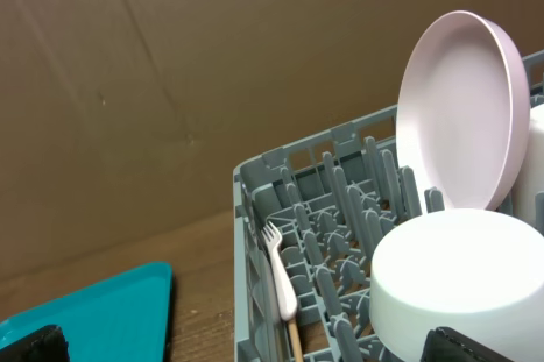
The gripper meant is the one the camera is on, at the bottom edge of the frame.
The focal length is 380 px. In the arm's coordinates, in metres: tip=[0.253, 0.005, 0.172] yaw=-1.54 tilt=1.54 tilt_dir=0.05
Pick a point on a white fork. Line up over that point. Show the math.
White fork: at (277, 274)
Spot straight below the gripper: below the image
Gap right in the image ≈ -0.026 m
Gap up in the image ≈ 0.234 m
Image right, in the arm's axes = (cos(yaw), sin(yaw)) = (cos(-1.54), sin(-1.54)) = (0.031, -1.000)
Image up, in the arm's axes = (-sin(yaw), cos(yaw)) = (1.000, 0.031)
Move = gap right × image right + gap up × image up = -0.026 × (0.031, -1.000) + 0.234 × (1.000, 0.031) = (0.233, 0.033) m
New position = tip + move = (0.253, 0.005) + (0.233, 0.033) = (0.486, 0.038) m
Length of the move = √(0.233² + 0.033²) = 0.235 m
Lined up to begin with (within 0.02 m)? 0.235 ≥ 0.02, so no
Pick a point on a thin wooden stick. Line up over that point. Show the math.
Thin wooden stick: at (298, 360)
Spot straight below the gripper: below the image
Gap right in the image ≈ -0.021 m
Gap up in the image ≈ 0.141 m
Image right, in the arm's axes = (cos(yaw), sin(yaw)) = (cos(-1.54), sin(-1.54)) = (0.031, -1.000)
Image up, in the arm's axes = (-sin(yaw), cos(yaw)) = (1.000, 0.031)
Move = gap right × image right + gap up × image up = -0.021 × (0.031, -1.000) + 0.141 × (1.000, 0.031) = (0.140, 0.025) m
New position = tip + move = (0.253, 0.005) + (0.140, 0.025) = (0.393, 0.030) m
Length of the move = √(0.140² + 0.025²) = 0.142 m
Lined up to begin with (within 0.02 m)? 0.142 ≥ 0.02, so no
